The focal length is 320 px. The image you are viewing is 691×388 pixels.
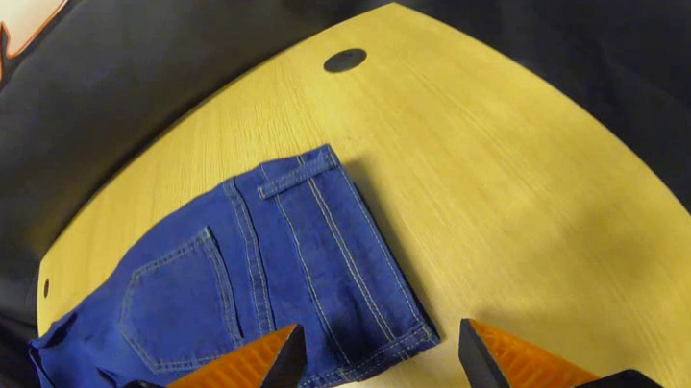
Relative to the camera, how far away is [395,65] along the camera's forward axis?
0.328 metres

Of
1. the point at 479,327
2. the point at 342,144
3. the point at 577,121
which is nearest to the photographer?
the point at 479,327

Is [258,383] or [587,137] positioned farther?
[587,137]

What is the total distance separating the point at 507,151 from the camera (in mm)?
209

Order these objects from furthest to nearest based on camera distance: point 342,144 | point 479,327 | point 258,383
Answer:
point 342,144
point 479,327
point 258,383

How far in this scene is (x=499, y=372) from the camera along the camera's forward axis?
0.082 meters

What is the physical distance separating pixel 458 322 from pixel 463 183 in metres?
0.108

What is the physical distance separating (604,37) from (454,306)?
62.4 centimetres

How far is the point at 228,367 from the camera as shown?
9.6 cm

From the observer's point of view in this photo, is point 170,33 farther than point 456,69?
Yes

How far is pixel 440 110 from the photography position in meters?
0.261

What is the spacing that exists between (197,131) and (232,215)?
0.281 m

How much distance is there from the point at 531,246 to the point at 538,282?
27mm

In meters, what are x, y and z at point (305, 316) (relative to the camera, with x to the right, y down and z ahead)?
(-0.026, 0.083, 0.174)

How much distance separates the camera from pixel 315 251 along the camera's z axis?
19.7 cm

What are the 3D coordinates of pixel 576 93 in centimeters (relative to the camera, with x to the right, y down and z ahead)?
(52.0, -27.2, 53.5)

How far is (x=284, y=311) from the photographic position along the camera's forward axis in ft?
0.595

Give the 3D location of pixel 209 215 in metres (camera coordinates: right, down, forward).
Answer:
(-0.112, 0.019, 0.238)

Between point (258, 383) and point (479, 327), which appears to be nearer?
point (258, 383)

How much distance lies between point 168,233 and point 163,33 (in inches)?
15.57

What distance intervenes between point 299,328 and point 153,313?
0.533 ft

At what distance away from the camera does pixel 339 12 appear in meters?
0.467

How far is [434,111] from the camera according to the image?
26.2cm
